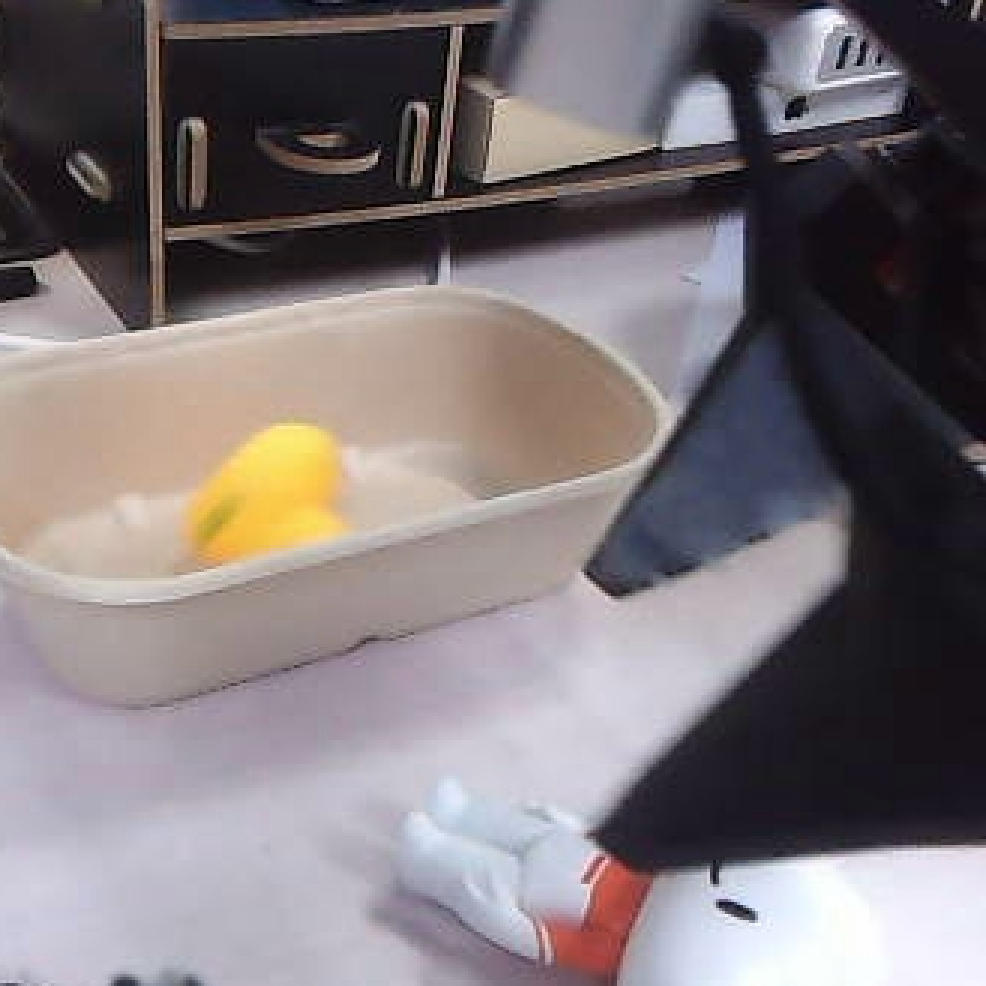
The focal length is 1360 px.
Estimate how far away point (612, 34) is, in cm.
17.9
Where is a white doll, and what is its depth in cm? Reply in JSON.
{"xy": [744, 969], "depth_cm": 22.8}
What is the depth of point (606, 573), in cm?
26.8
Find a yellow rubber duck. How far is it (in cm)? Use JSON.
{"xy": [274, 490], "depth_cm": 34.1}
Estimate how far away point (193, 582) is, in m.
0.286
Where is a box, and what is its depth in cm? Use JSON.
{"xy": [519, 430], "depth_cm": 40.4}
